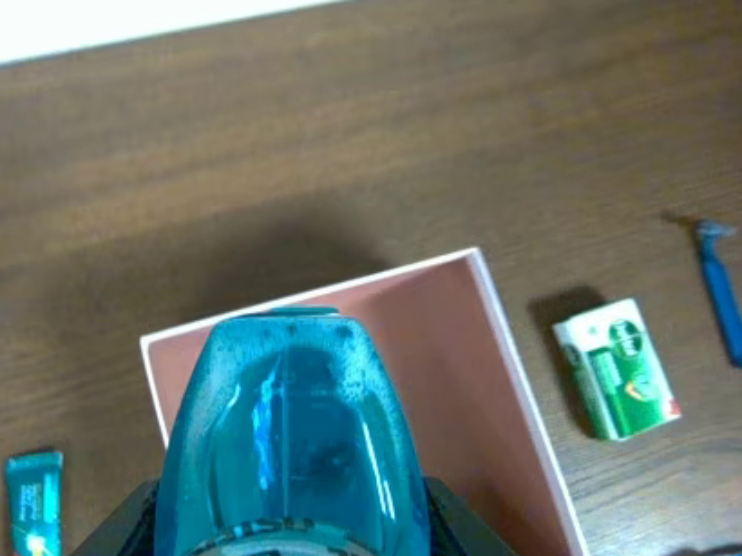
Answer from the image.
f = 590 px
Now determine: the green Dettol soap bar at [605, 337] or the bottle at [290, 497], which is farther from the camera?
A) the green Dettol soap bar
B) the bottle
A) the green Dettol soap bar
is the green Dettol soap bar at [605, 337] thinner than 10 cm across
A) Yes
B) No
A) Yes
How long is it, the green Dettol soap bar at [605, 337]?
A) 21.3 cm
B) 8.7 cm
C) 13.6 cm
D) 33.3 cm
B) 8.7 cm
